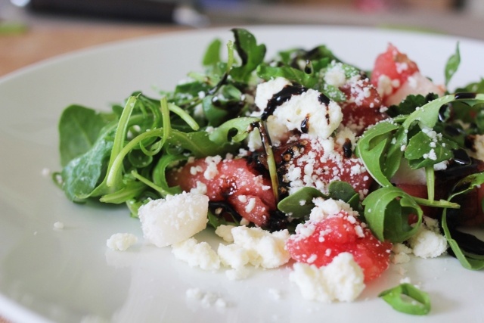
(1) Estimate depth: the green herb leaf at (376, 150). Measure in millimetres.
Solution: Approx. 305 mm
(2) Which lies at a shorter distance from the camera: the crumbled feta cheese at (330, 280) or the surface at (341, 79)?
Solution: The crumbled feta cheese at (330, 280)
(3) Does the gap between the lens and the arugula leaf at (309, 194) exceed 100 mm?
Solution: Yes
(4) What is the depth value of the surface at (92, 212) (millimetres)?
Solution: Approx. 325 mm
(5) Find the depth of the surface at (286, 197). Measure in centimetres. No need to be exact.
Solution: Approx. 31 cm
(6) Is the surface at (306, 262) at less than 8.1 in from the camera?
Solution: No
